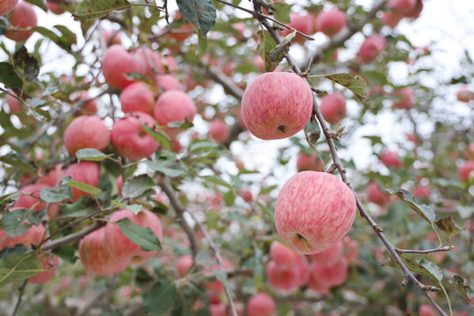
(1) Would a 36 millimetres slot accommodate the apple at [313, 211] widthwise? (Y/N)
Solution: N
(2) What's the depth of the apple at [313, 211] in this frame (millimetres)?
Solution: 501 millimetres
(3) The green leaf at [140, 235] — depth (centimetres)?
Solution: 63.0 centimetres
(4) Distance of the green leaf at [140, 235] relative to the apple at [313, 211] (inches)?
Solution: 9.9 inches
